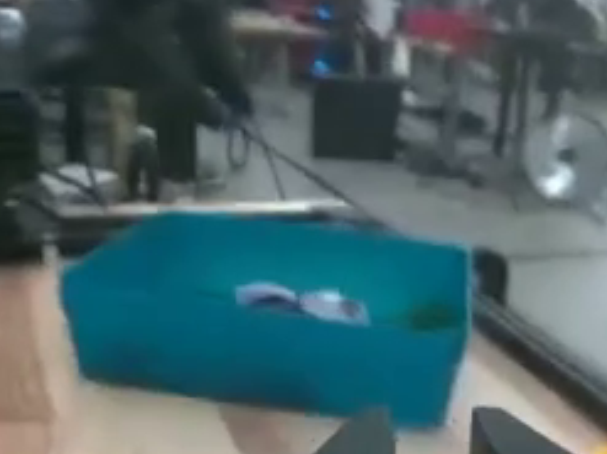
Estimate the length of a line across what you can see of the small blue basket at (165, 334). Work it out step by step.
True span ≈ 24.2 cm
Edge pixels: (62, 283), (465, 340)
Span in pixels = √((465 - 62)² + (340 - 283)²) = 407 px
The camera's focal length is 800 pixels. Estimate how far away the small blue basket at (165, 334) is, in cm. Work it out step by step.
Distance = focal length × true span / span in pixels = 800 × 24.2 / 407 = 47.6 cm
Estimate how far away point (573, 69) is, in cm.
358.3
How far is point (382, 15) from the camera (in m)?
3.754
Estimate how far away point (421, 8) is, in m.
3.726
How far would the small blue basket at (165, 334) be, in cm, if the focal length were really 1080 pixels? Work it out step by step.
Distance = focal length × true span / span in pixels = 1080 × 24.2 / 407 = 64.2 cm
